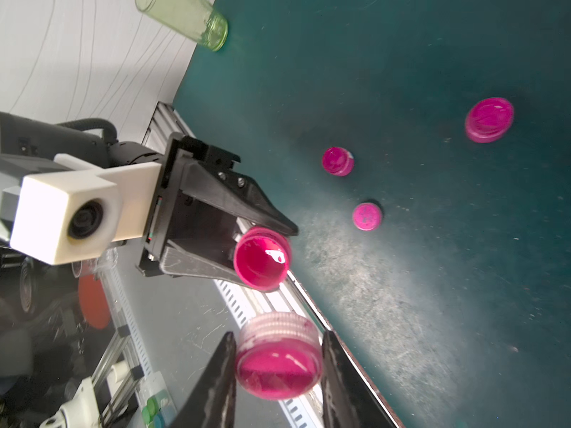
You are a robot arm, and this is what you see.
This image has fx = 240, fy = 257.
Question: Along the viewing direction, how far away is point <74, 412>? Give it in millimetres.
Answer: 687 mm

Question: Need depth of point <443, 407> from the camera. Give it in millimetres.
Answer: 267 mm

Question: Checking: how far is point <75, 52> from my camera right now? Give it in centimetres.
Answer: 42.3 cm

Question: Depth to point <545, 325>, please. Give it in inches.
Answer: 9.0 in

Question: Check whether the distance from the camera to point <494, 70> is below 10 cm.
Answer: No

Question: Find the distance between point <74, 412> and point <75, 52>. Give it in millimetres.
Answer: 898 mm

